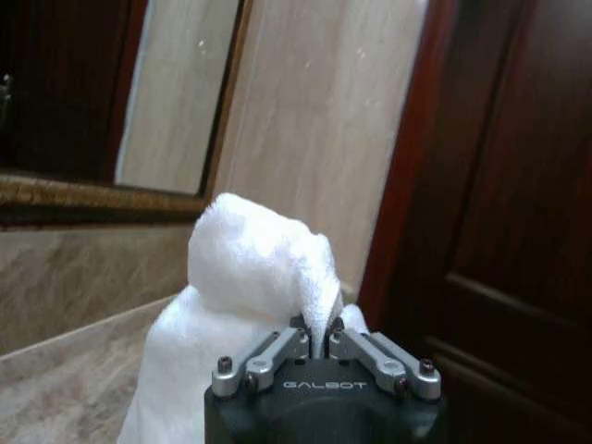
the towel near <250, 306> depth	203 mm
point <53, 257> depth (from camera)	404 mm
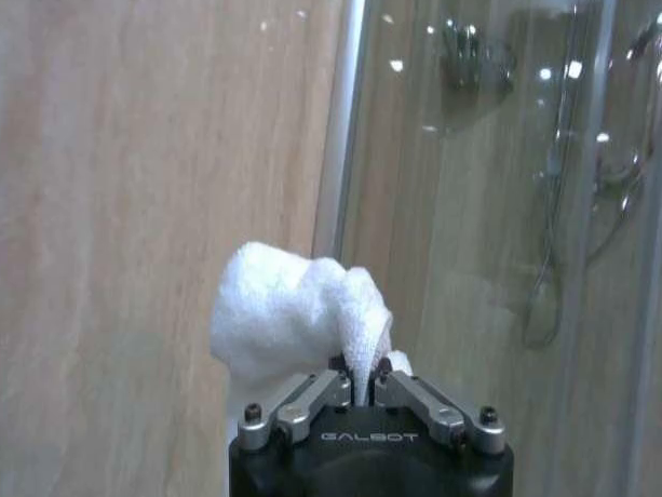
point <559, 447> depth	430 mm
point <118, 21> depth (from camera)	290 mm
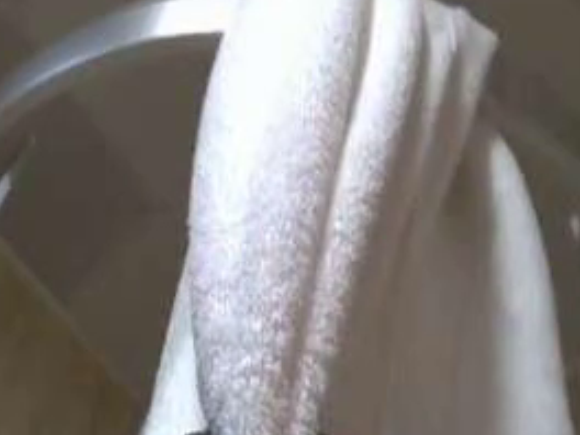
the curved shower rail near <97, 40> depth	621 mm
point <113, 143> depth (from camera)	1074 mm
